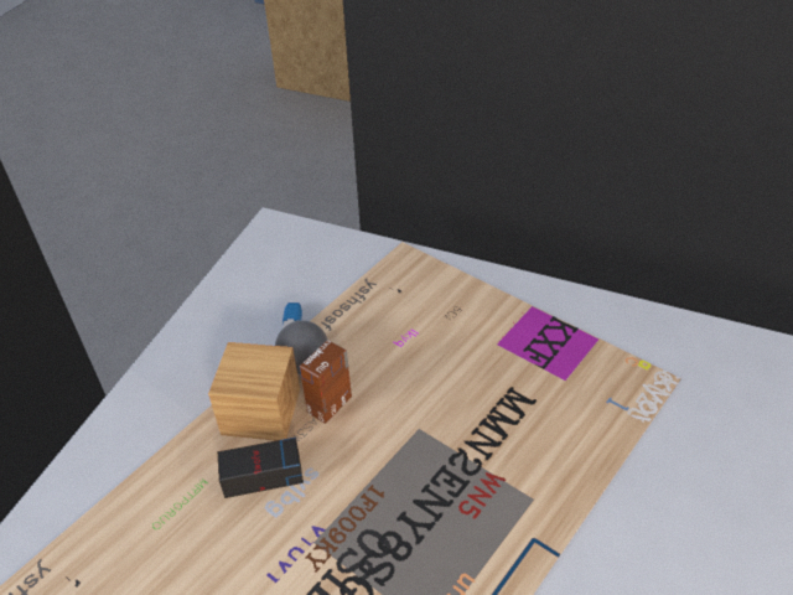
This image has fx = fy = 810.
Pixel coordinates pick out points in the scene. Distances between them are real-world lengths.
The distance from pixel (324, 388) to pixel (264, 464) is 68mm.
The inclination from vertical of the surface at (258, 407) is 0°.
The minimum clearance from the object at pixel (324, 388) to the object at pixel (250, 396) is 11mm.
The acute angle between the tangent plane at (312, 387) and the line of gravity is 0°.
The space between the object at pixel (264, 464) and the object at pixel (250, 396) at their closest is 14mm.
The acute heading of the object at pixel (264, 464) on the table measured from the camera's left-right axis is 12°.
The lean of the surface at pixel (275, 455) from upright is 90°.
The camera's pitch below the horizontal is 44°.
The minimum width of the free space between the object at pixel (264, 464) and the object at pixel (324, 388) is 32mm.
